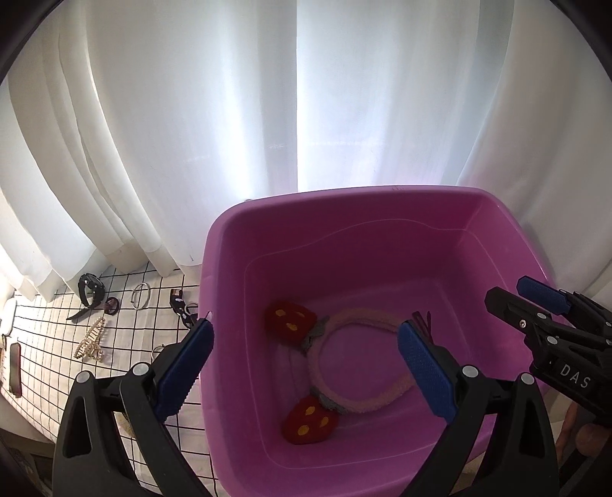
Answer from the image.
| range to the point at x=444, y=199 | 23.8cm |
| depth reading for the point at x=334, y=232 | 24.8cm |
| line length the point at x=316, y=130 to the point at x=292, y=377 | 30.2cm |
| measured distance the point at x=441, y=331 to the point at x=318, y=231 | 25.6cm |
